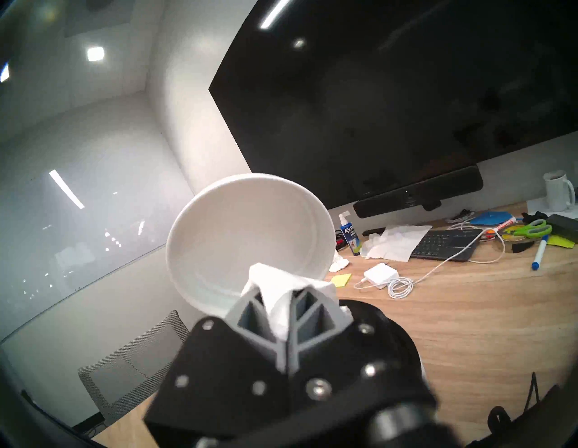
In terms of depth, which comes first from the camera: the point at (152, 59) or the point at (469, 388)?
point at (469, 388)
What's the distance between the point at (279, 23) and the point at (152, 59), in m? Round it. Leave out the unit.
2.0
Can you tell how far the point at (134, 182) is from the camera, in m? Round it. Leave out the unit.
2.2
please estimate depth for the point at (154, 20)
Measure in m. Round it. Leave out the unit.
1.5
